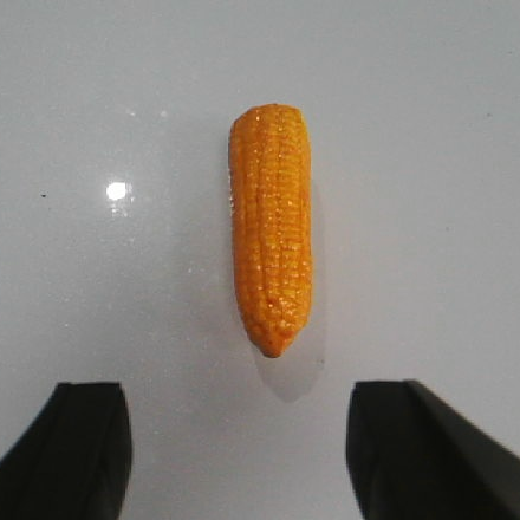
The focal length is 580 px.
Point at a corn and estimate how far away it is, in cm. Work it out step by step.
Pixel: (272, 226)
Opposite edges: (269, 104), (275, 357)
Span in the image = √((275 - 269)² + (357 - 104)²) = 253 px
True span ≈ 13.2 cm
Distance = focal length · true span / span in the image = 580 · 13.2 / 253 = 30.3 cm
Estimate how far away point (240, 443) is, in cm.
28.5
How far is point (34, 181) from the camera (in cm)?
34.4
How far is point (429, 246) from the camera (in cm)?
32.4
